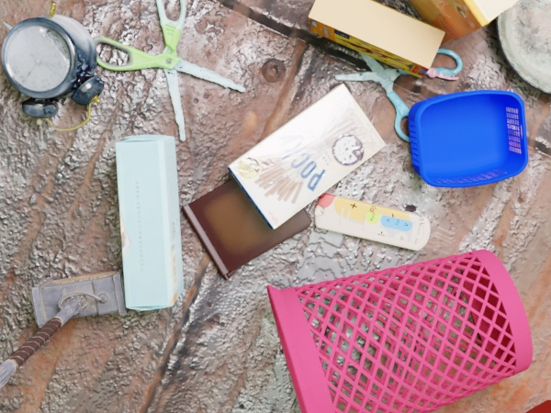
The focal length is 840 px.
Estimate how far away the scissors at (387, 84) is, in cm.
89.8
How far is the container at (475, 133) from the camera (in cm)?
86.9
